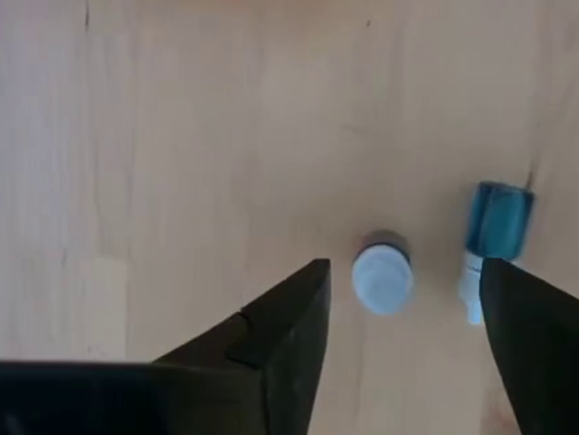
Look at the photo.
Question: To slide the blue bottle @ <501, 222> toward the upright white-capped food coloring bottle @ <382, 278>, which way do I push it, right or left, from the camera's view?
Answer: left

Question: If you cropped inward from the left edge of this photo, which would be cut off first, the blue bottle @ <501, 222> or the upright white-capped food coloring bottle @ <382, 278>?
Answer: the upright white-capped food coloring bottle

